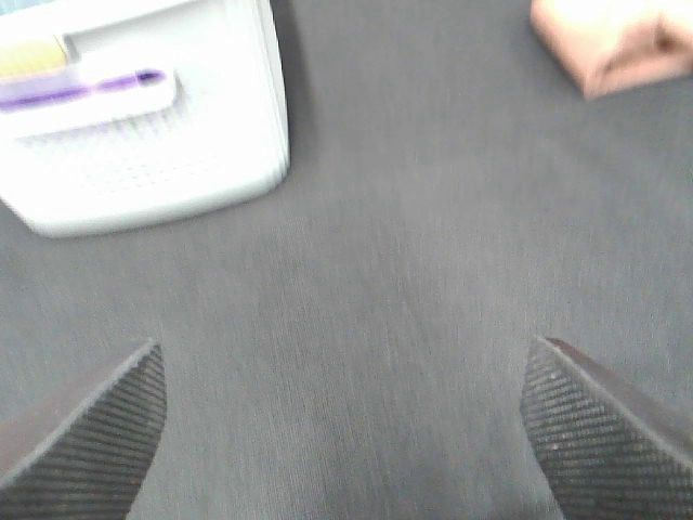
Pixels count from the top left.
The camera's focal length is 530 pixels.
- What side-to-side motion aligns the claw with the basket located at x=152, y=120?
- 12.5 cm to the left.
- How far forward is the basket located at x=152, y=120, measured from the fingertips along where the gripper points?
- Roughly 26.3 cm.
